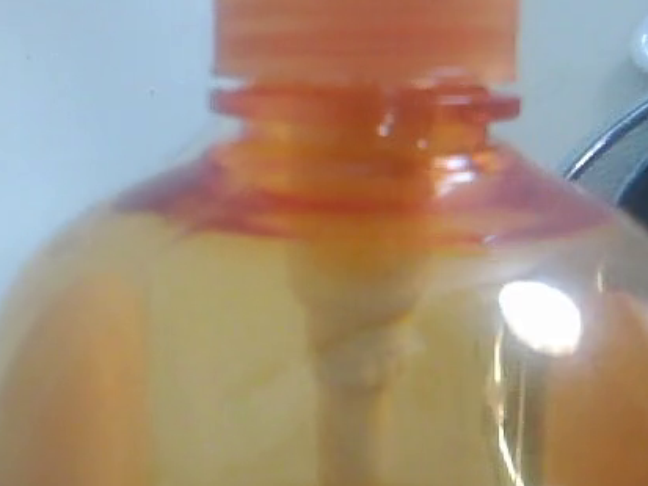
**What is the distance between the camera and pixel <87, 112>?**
46.4 centimeters.

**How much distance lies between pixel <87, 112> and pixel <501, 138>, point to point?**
Straight line: 24.5 centimeters.

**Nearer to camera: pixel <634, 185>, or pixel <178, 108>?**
Pixel <634, 185> is closer to the camera.

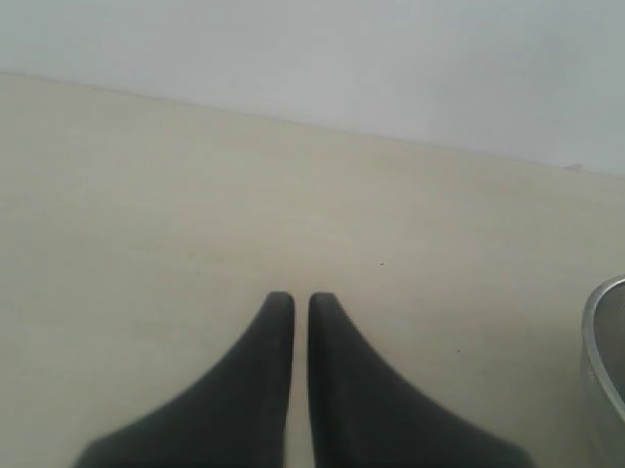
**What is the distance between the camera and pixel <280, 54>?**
58.4 centimeters.

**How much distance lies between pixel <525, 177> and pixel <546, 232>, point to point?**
Straight line: 12.4 centimeters.

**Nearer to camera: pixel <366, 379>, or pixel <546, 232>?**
Pixel <366, 379> is closer to the camera.

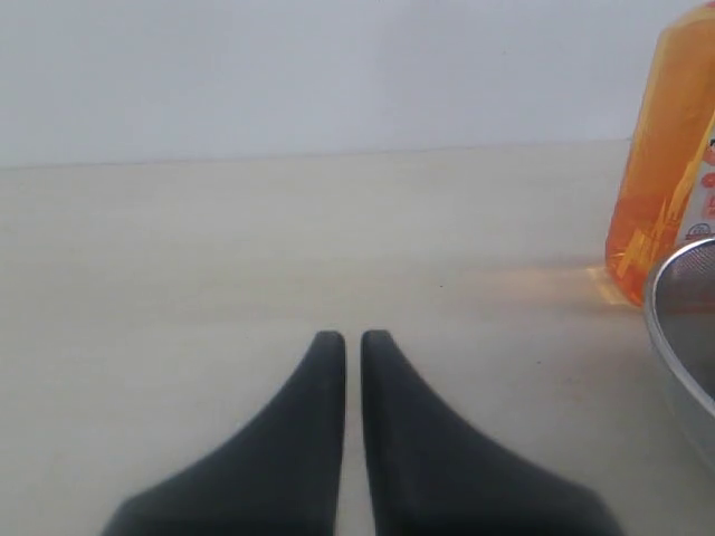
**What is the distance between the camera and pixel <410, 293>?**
42.5 centimeters.

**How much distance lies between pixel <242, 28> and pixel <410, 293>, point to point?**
Straight line: 32.9 centimeters.

